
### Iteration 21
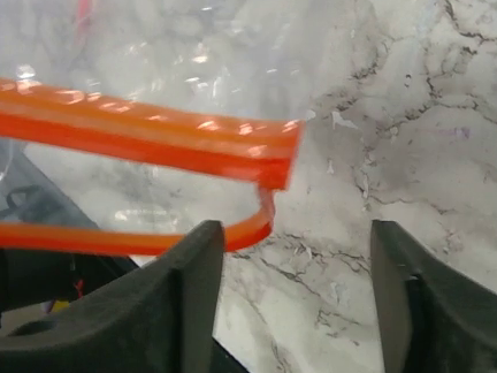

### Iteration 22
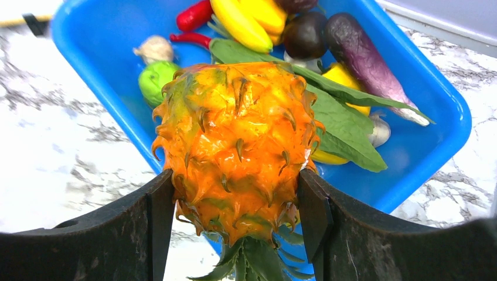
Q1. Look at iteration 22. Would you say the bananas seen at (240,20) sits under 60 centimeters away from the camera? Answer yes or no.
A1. Yes.

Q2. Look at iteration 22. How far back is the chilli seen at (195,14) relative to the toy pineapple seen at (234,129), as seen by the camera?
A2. About 25.4 centimeters.

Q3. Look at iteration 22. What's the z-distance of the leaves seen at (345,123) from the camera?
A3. About 27.9 centimeters.

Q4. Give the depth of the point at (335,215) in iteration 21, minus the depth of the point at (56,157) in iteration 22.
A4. -10.7 centimeters.

